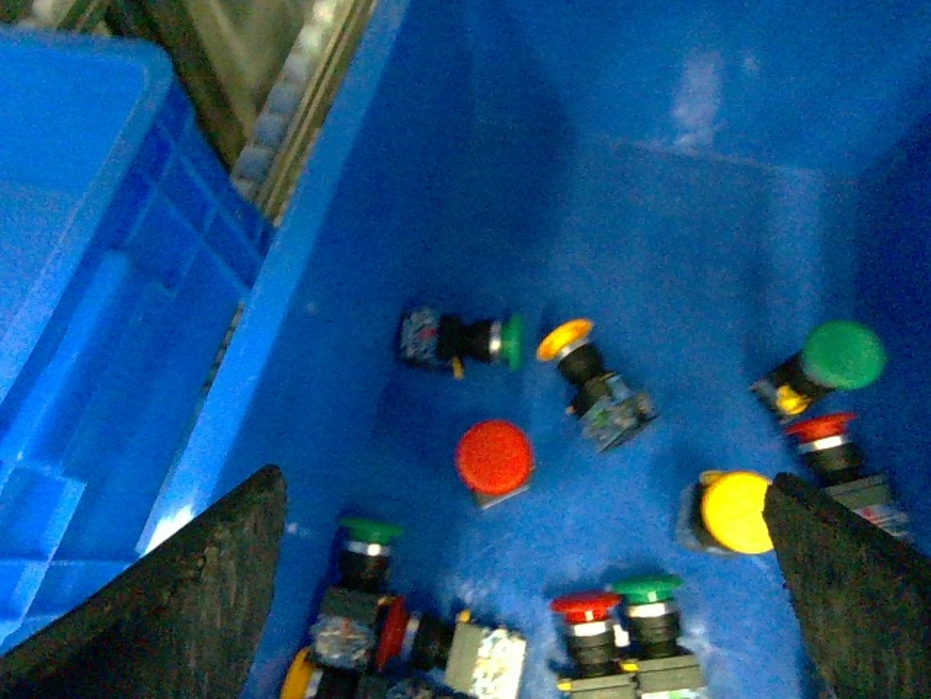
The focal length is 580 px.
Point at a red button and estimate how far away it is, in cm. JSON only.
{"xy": [495, 456], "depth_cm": 29.4}
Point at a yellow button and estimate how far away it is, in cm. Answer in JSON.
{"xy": [735, 510], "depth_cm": 28.6}
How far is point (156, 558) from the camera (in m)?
0.074
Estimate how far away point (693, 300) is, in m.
0.404
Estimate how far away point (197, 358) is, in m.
0.359
